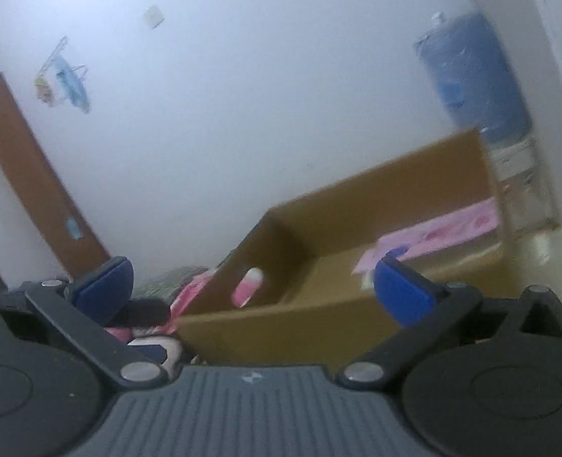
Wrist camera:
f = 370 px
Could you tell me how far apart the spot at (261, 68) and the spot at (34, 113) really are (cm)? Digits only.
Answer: 169
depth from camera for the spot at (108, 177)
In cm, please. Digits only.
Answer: 204
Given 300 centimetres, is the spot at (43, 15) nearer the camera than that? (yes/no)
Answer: yes
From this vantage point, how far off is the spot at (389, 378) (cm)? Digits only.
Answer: 6
